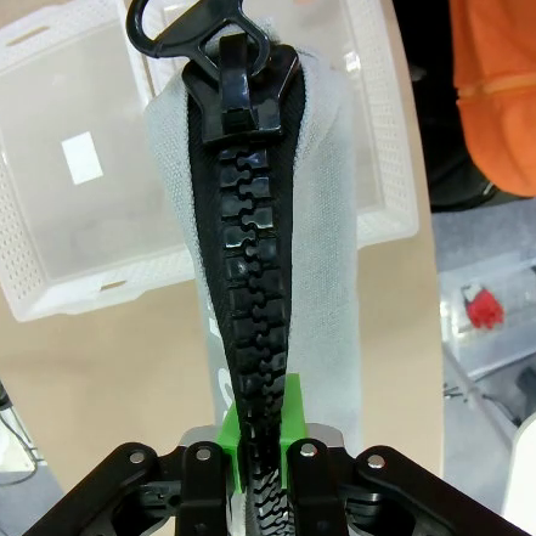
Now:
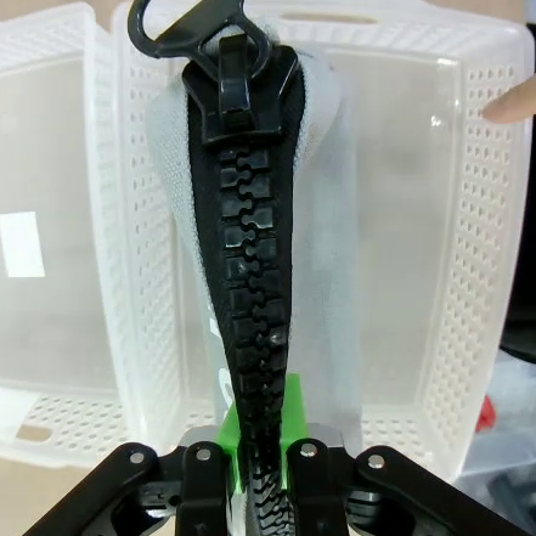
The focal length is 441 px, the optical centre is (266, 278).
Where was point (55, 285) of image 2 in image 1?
[113, 179]
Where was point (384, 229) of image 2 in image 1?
hidden
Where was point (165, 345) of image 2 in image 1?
hidden
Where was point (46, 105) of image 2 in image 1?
[87, 61]
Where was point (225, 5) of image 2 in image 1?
moved
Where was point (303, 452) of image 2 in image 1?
on the gripper
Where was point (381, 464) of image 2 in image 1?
on the gripper
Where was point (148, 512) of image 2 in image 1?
on the gripper
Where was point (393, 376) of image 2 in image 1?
[357, 182]
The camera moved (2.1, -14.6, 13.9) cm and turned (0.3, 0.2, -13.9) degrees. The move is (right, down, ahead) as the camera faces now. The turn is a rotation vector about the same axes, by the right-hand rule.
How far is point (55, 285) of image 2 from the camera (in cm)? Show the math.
Same point in image 1: (113, 179)
Lens distortion: too large to triangulate
Estimated depth ≈ 30.5 cm
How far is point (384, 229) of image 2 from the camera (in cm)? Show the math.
Same point in image 1: hidden, so can't triangulate
Estimated depth ≈ 28.2 cm
